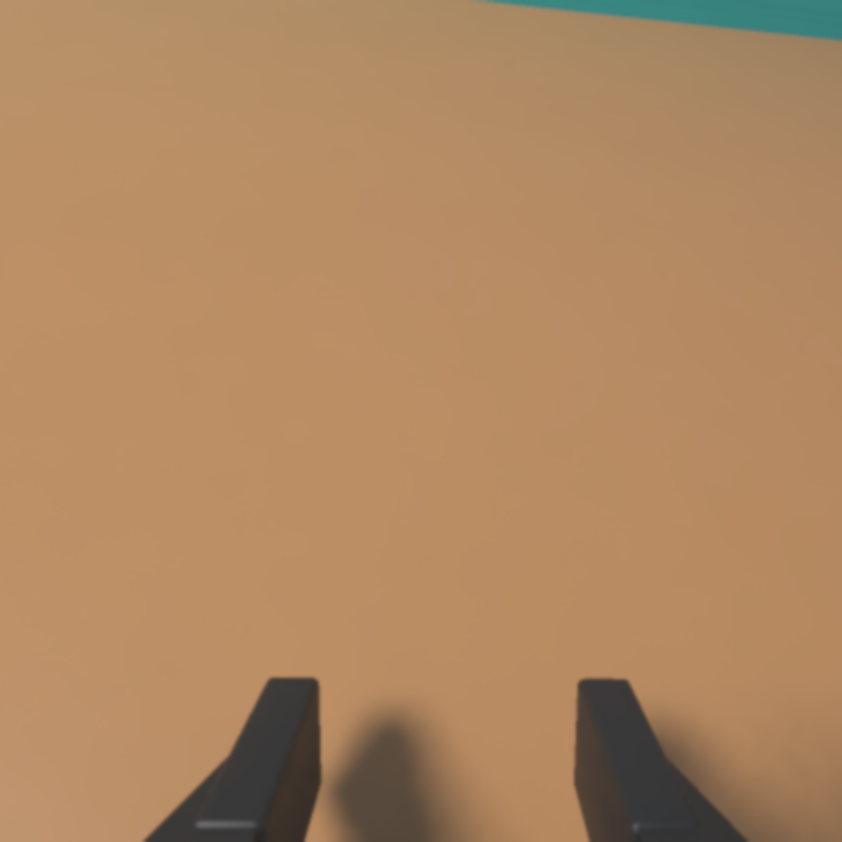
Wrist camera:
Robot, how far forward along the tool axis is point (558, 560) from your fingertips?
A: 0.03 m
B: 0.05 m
B
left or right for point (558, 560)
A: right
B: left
A
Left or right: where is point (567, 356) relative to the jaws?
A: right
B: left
A
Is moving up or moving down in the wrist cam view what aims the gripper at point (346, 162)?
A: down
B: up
B
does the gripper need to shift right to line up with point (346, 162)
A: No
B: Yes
A
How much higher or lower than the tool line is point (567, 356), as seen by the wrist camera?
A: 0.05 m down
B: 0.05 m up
B
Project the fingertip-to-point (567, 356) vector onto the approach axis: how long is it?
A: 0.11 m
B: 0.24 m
A
